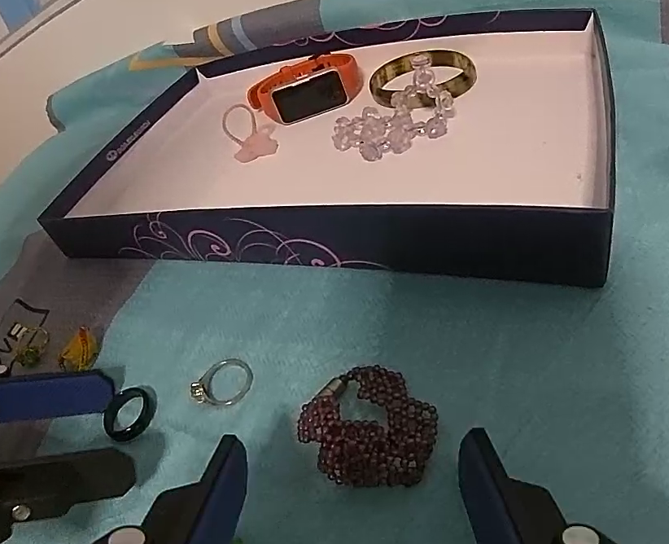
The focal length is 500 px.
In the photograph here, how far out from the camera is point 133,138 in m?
0.33

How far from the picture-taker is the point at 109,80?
0.51 meters

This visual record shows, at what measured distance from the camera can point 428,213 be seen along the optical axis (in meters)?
0.15

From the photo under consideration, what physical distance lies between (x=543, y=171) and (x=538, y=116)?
45 millimetres

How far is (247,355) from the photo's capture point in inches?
6.85

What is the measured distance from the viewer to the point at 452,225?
0.489 feet

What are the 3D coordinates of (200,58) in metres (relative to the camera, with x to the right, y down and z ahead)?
(-0.131, -0.211, 0.446)

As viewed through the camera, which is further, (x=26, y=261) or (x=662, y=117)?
(x=26, y=261)

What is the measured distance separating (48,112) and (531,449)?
691mm

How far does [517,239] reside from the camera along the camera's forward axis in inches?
5.61

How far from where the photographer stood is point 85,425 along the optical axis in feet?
0.58

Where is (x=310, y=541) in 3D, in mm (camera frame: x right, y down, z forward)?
(-7, 71, 118)

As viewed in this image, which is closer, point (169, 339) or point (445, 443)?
point (445, 443)

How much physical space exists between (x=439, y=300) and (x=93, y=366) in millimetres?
151

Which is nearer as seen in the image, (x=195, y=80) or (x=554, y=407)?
(x=554, y=407)

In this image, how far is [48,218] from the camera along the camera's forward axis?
10.21 inches

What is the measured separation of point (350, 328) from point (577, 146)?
0.421ft
